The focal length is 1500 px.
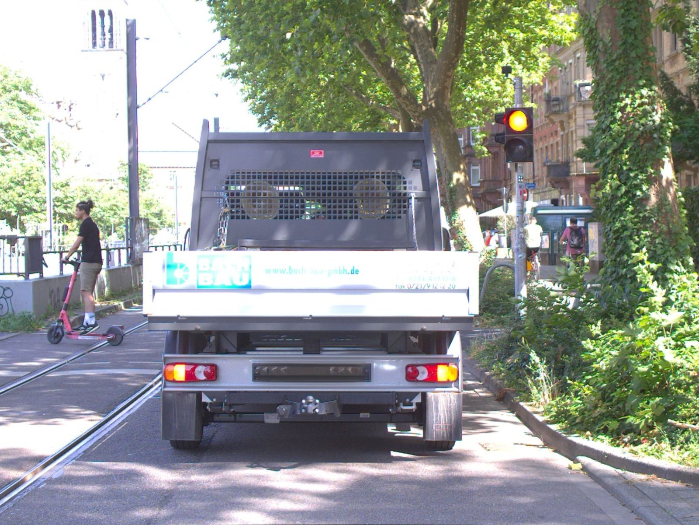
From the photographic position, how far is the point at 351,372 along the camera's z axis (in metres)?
9.64

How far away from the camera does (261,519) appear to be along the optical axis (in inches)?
318

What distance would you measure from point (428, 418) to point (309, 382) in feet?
3.88

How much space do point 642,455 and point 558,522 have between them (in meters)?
1.64

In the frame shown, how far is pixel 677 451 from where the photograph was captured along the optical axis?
9.36 m

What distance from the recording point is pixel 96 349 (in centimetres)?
2015

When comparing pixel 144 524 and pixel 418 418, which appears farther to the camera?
pixel 418 418

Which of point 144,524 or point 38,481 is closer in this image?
point 144,524

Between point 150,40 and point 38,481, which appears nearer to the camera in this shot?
point 38,481

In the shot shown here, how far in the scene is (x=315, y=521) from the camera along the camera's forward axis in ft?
26.2

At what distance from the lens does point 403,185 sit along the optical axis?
11581 millimetres

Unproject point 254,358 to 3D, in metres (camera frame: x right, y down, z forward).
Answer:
(-0.66, 0.67, 10.52)

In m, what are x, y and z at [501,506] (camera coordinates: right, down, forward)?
(0.86, 1.37, 8.47)

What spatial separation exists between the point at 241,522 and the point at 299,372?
1875 mm

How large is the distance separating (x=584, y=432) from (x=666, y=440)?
1.10 meters

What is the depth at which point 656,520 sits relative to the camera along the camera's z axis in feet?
26.0

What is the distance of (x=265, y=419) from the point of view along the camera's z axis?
10441mm

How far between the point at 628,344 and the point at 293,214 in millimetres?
2799

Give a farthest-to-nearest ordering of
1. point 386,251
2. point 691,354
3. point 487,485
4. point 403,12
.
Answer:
point 403,12 > point 386,251 > point 691,354 > point 487,485

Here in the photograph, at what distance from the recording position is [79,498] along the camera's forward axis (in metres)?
8.58

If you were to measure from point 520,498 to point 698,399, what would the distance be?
1.51 metres

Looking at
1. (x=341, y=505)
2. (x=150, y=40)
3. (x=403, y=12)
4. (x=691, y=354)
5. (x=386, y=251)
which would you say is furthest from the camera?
(x=150, y=40)

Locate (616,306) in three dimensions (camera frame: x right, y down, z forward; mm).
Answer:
(2362, 388, 13266)
